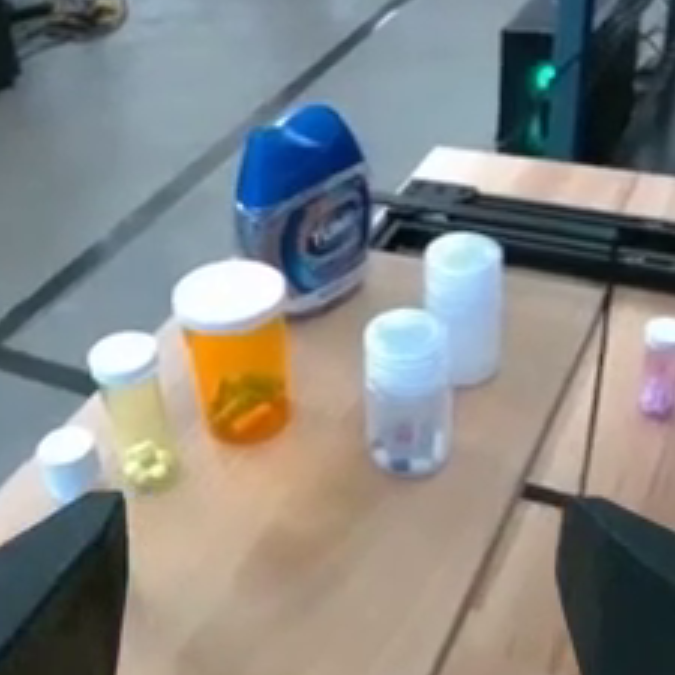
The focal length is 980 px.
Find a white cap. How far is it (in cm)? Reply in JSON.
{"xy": [229, 295], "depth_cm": 39.0}
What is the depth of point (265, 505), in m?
0.39
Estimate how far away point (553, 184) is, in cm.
87.1
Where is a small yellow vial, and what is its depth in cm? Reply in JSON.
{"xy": [124, 361], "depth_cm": 37.2}
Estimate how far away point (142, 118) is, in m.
3.21
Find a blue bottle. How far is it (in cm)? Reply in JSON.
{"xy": [304, 211], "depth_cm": 45.3}
